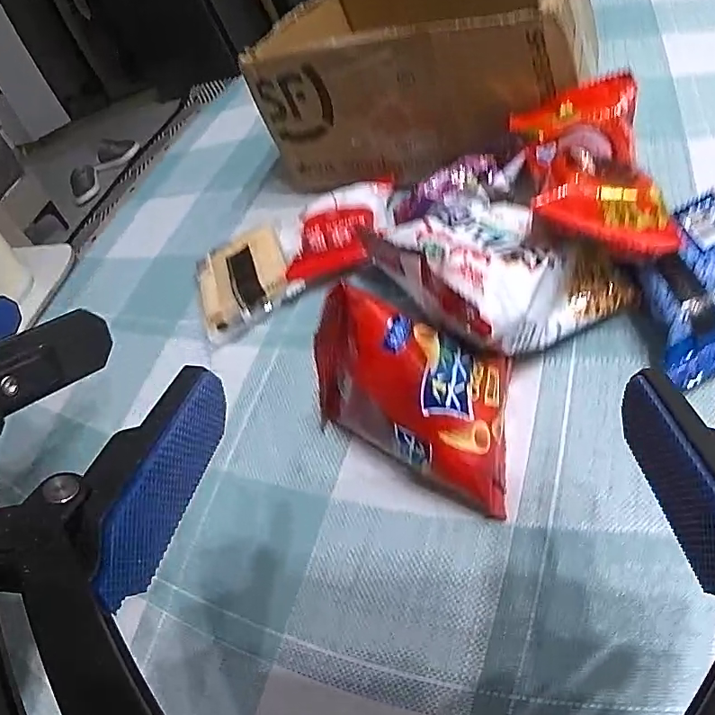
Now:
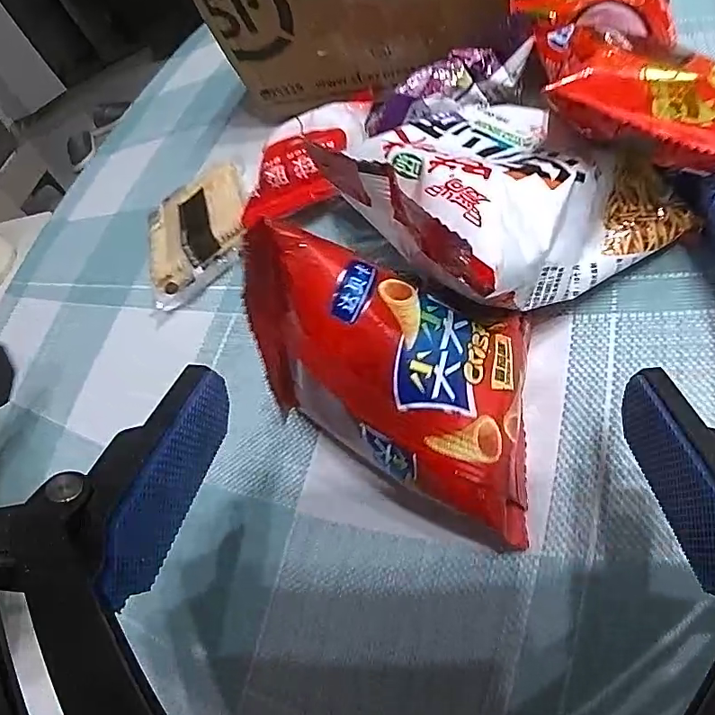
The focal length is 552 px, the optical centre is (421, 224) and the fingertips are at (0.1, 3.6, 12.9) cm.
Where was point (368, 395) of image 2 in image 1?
[402, 403]
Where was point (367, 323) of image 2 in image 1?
[404, 354]
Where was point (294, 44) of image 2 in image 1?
[331, 132]
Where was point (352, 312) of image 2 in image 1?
[395, 347]
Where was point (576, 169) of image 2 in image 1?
[549, 256]
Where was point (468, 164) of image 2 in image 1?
[475, 251]
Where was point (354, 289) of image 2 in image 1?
[398, 331]
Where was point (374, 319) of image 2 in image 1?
[409, 352]
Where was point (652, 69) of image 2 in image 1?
[606, 190]
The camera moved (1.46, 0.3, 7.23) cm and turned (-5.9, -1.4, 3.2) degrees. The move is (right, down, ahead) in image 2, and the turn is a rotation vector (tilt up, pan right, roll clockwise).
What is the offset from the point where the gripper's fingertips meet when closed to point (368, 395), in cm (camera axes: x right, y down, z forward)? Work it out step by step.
Same point in image 1: (402, 403)
Lens distortion: small
Corrected for the turn = (402, 403) rotated by (5.9, 1.4, -3.2) degrees = (424, 342)
Disparity in x = 424 - 368 = 56 px
Pixels from centre = 424 - 421 = 3 px
Depth = (focal length * move right - pixels from centre * move ahead) / disparity = (552 * 1.46 - 3 * 7.23) / 56 = (805.92 - 21.69) / 56 = 784.23 / 56 = 14.0 cm
Right of the camera: about -1.4 cm
Down from the camera: about 4.5 cm
Offset = (right, down, depth) - fingertips = (-1.4, 4.5, 14.0) - (0.1, 3.6, 12.9) = (-1.5, 0.9, 1.1) cm
Between the fingers? maybe
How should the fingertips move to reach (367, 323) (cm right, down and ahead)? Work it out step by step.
Same point in image 1: (404, 354)
Lens distortion: small
Corrected for the turn = (404, 354) rotated by (5.9, 1.4, -3.2) degrees = (423, 296)
Disparity in x = 423 - 367 = 56 px
Pixels from centre = 423 - 421 = 2 px
Depth = (focal length * move right - pixels from centre * move ahead) / disparity = (552 * 1.46 - 2 * 7.23) / 56 = (805.92 - 14.46) / 56 = 791.46 / 56 = 14.1 cm
Right of the camera = (x - centre x) * depth / focal length = (367 - 421) * 14.1 / 552 = -1.4 cm
Down from the camera = (y - centre y) * depth / focal length = (323 - 224) * 14.1 / 552 = 2.5 cm
Offset = (right, down, depth) - fingertips = (-1.4, 2.5, 14.1) - (0.1, 3.6, 12.9) = (-1.5, -1.1, 1.2) cm
Between the fingers? maybe
